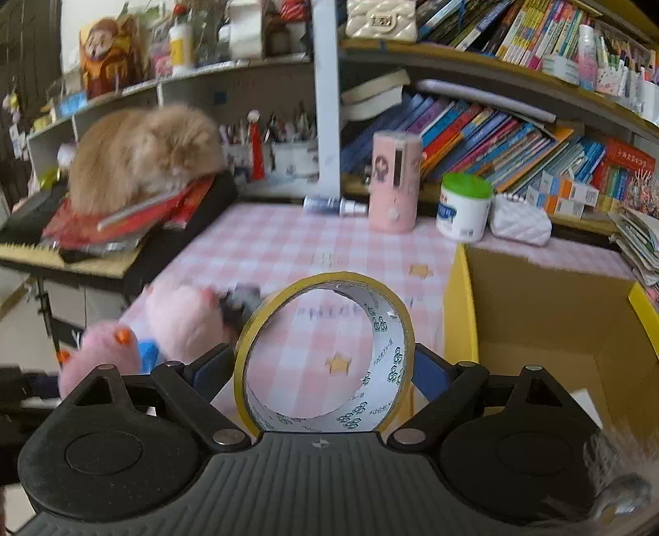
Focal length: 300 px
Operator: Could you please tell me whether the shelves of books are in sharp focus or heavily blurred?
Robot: Fairly sharp focus
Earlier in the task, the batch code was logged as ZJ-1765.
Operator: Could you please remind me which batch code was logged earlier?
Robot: ZJ-1765
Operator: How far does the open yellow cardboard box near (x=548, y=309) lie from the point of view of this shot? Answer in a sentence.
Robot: It's about 26.1 centimetres away.
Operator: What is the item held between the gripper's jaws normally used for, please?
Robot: Sticking or sealing things
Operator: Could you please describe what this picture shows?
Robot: A black gripper holds a roll of tape over a table with a pink checked cloth, with an open box, plush toys, shelves of books and a fluffy cat nearby.
